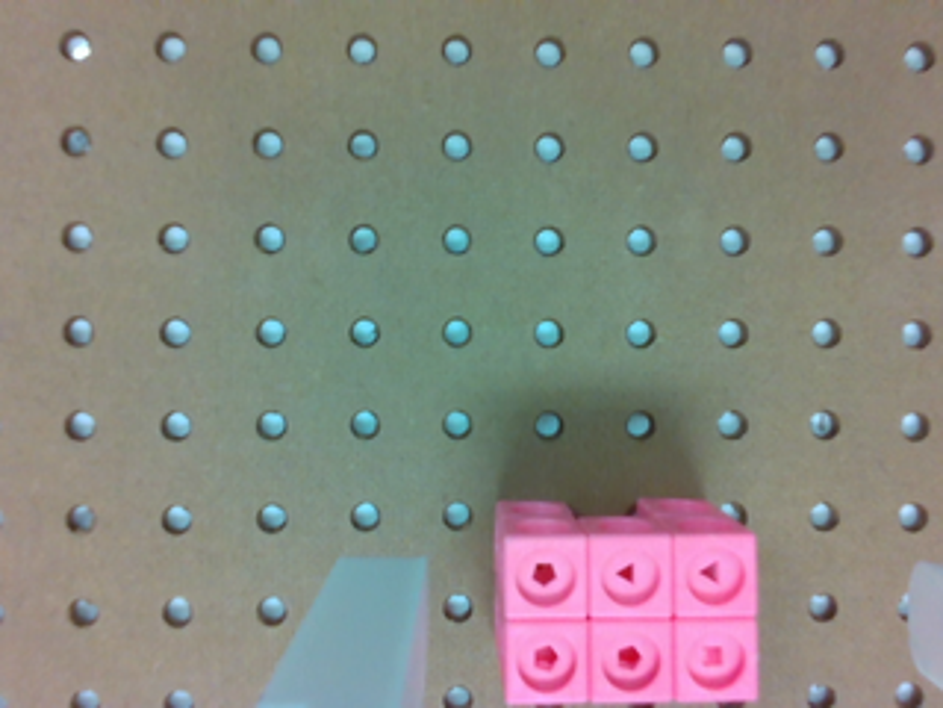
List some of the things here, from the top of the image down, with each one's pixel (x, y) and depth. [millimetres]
- pink plastic block: [646, 508]; 230 mm
- pink plastic block: [629, 559]; 203 mm
- pink plastic block: [714, 559]; 204 mm
- pink plastic block: [540, 561]; 203 mm
- pink plastic block: [714, 659]; 207 mm
- pink plastic block: [632, 662]; 207 mm
- pink plastic block: [540, 662]; 208 mm

